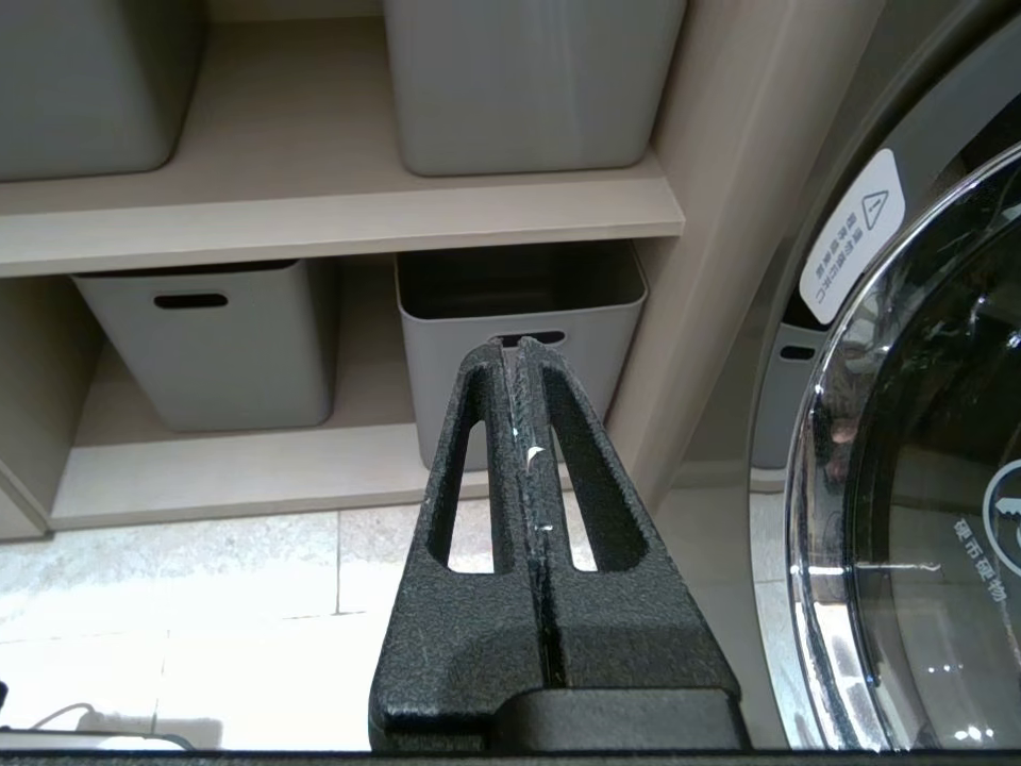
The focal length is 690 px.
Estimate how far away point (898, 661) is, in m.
0.407
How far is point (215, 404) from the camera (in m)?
0.876
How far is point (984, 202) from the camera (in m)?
0.290
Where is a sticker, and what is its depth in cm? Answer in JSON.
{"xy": [870, 211], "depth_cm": 33.7}
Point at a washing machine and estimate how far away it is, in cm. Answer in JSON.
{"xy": [941, 413], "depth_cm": 36.5}
